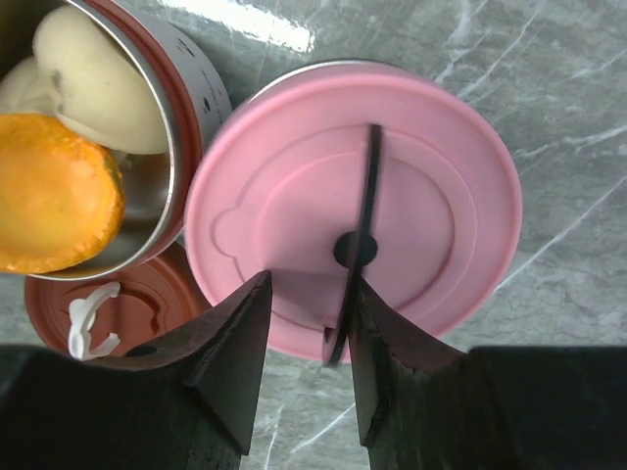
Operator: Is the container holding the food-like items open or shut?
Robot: The container is open.
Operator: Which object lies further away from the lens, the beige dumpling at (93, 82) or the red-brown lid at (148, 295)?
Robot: The red-brown lid
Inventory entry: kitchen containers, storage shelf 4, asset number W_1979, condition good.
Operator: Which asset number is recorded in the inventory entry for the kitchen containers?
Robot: The recorded asset number is W_1979.
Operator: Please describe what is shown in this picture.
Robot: A dark two-fingered gripper is positioned over a round pink lid on a grey marbled surface, beside a metal-lined container of food-like items and a reddish-brown lid.
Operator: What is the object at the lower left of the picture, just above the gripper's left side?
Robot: It is a reddish-brown lid with a white fitting on it.
